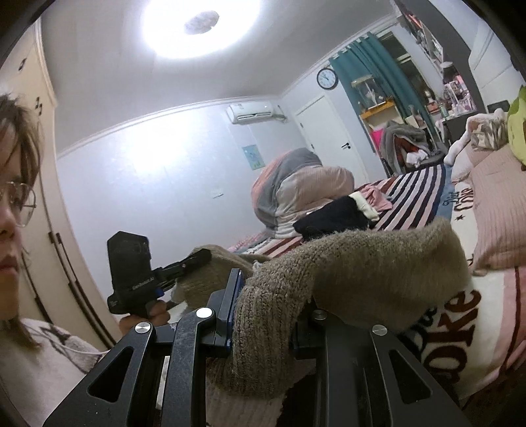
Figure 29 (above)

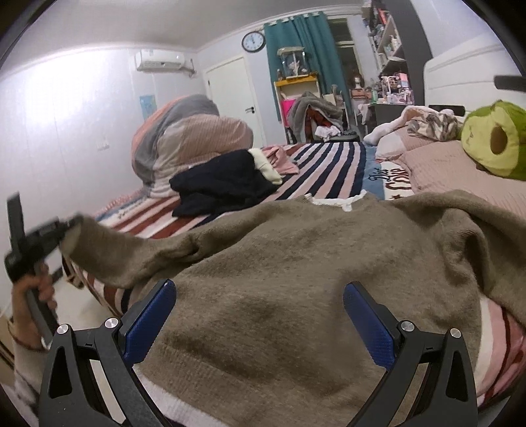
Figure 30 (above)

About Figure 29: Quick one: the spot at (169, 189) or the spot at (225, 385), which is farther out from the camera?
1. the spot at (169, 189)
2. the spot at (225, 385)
1
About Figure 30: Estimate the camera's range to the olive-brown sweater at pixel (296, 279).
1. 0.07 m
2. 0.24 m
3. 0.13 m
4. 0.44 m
2
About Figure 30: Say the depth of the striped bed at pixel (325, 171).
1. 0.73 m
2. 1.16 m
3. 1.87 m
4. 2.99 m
1
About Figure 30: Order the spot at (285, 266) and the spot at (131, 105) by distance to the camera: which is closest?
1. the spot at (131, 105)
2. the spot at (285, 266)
2
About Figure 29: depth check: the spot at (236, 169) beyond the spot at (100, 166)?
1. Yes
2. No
1
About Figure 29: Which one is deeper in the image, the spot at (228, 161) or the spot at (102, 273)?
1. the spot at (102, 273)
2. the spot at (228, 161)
2
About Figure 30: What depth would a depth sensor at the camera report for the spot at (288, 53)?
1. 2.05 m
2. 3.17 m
1
